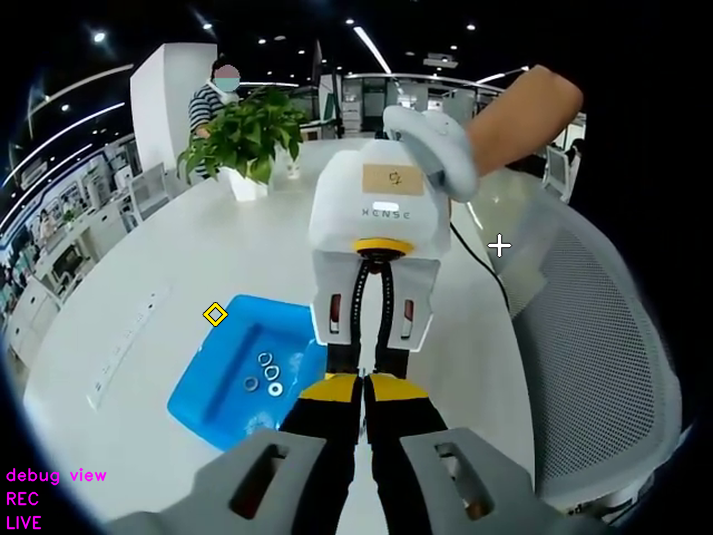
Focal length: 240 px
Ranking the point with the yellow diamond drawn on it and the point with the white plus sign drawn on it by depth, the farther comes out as the point with the white plus sign drawn on it.
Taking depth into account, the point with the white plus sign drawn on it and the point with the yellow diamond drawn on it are 50.2 cm apart.
